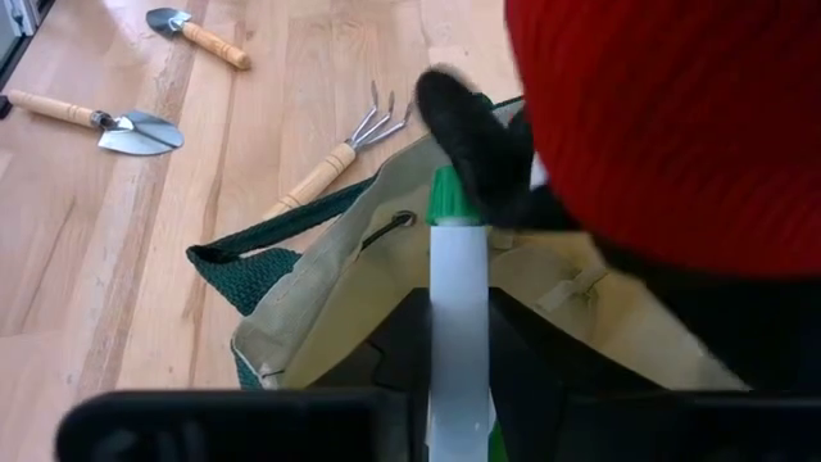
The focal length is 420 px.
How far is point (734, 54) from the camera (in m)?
0.047
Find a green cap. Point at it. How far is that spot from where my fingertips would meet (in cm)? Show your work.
Where the fingertips would meet: at (451, 303), depth ≈ 10.9 cm
Green cap: at (452, 211), depth ≈ 10.0 cm
Ahead = object depth − fingertip depth = 10.0 − 10.9 = -0.9 cm
Right of the fingertips ≈ -0.1 cm
Down from the fingertips ≈ -2.4 cm
Total distance = √(ahead² + right² + down²) = √((-0.9)² + (-0.1)² + (-2.4)²) = 2.6 cm
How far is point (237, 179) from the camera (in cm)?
33.7
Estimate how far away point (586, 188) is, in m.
0.066
